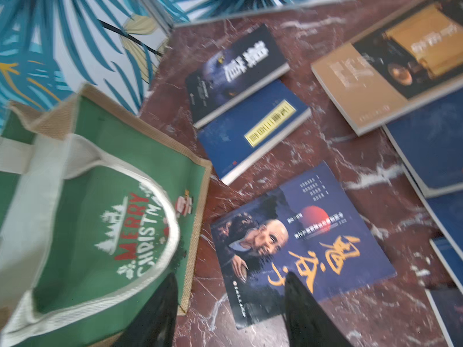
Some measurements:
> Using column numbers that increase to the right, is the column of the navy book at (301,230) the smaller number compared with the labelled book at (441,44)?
yes
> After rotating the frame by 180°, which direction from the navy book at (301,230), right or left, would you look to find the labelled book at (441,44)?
left
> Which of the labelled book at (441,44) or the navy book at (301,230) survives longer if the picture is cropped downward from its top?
the navy book
